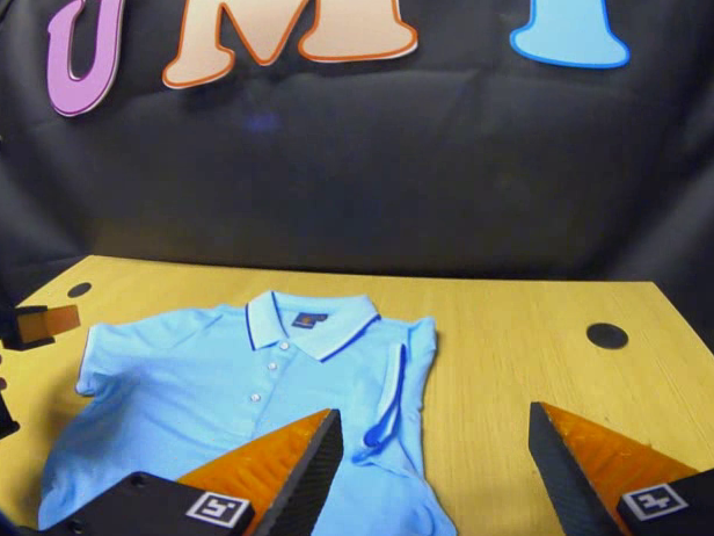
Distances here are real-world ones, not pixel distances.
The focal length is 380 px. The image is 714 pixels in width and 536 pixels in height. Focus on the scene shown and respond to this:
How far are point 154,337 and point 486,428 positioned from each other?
0.41 metres

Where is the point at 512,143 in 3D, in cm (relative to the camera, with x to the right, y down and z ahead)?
(19.4, -18.3, 41.8)

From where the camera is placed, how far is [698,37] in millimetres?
263

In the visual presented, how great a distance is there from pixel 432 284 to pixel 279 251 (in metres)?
0.23

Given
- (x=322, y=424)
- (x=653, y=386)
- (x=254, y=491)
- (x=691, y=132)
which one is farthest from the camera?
(x=691, y=132)

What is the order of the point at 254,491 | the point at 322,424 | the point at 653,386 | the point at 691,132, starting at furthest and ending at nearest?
the point at 691,132, the point at 653,386, the point at 322,424, the point at 254,491

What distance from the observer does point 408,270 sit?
0.54 metres

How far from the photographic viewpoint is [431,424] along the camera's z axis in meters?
0.30

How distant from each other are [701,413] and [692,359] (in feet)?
0.31

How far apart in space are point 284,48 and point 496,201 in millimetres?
371

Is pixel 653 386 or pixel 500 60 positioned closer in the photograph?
pixel 653 386

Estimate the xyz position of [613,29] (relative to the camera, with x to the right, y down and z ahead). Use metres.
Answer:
(0.317, -0.366, 0.302)

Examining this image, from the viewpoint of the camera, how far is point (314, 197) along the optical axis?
499mm

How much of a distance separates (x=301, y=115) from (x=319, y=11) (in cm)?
16.4

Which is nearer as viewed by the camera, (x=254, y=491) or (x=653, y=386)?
(x=254, y=491)

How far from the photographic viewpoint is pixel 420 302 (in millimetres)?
476

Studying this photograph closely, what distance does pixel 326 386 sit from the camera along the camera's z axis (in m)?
0.35

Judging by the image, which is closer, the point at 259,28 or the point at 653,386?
the point at 653,386

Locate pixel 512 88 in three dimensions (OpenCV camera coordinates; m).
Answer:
(0.183, -0.256, 0.382)

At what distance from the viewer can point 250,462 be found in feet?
0.33

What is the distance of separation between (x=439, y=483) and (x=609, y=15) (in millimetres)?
635

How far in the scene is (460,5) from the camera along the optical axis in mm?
340

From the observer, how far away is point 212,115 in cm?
45.1
